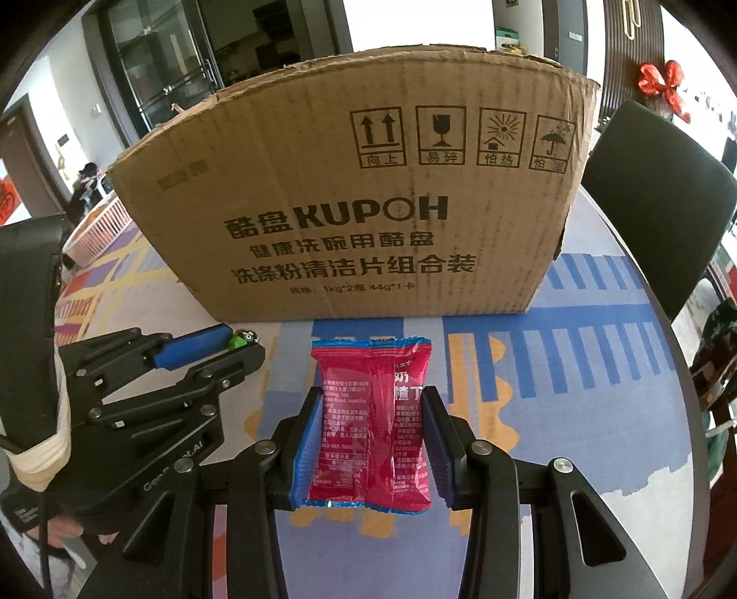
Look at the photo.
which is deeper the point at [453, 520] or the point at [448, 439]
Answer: The point at [453, 520]
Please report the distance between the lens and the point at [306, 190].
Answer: About 104 mm
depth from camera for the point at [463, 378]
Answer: About 157 mm
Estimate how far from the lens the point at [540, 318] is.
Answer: About 170 mm
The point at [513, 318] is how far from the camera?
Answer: About 173 mm
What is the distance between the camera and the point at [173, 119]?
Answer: About 126 mm
